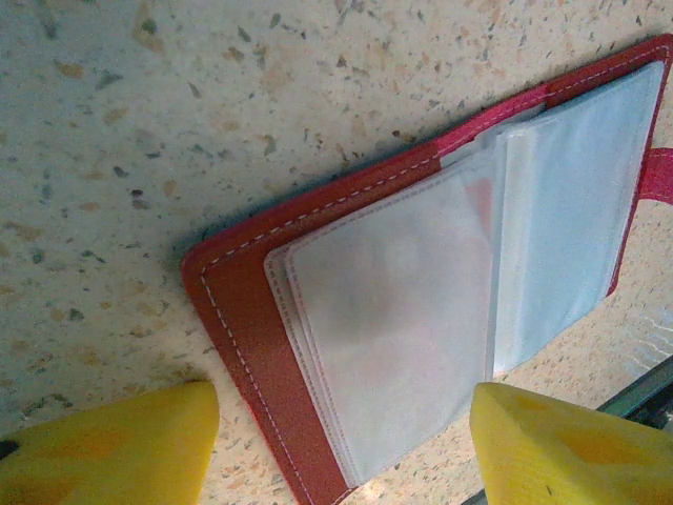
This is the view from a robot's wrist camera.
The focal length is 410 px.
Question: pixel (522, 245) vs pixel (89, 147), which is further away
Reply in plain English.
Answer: Ranking pixel (522, 245) and pixel (89, 147) by depth, the farther comes out as pixel (522, 245).

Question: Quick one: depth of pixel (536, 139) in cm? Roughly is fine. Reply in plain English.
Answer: Pixel (536, 139) lies at roughly 10 centimetres from the camera.

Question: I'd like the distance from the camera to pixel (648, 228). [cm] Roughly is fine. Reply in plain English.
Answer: The camera sees pixel (648, 228) at a depth of 19 centimetres.

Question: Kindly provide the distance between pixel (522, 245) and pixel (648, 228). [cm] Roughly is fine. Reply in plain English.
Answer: The Euclidean distance from pixel (522, 245) to pixel (648, 228) measures 12 centimetres.

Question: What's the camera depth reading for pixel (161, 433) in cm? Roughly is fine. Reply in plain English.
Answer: The camera is separated from pixel (161, 433) by 7 centimetres.

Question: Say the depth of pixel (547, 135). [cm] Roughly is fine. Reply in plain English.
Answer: Pixel (547, 135) has a depth from the camera of 10 centimetres.

